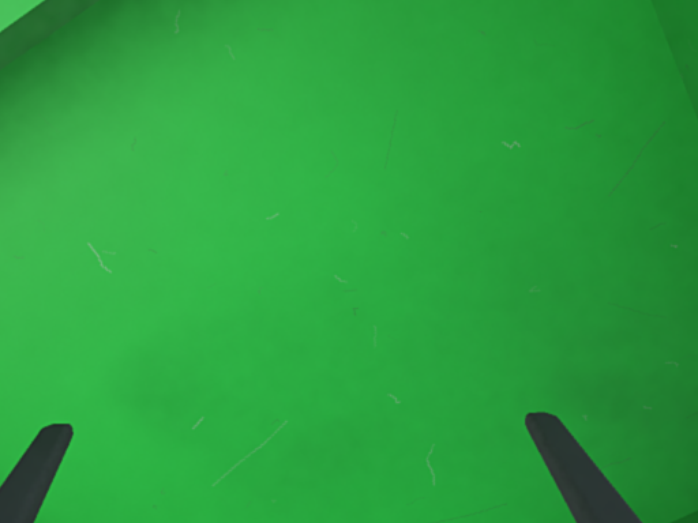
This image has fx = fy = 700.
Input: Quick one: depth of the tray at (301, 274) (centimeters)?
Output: 14.8cm
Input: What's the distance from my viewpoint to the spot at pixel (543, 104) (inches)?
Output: 5.5in
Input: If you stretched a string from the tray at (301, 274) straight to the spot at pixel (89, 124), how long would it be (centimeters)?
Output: 5.2cm
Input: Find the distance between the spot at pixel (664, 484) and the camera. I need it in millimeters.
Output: 179mm
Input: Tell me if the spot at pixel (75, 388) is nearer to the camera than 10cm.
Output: no
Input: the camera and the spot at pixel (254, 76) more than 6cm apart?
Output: yes
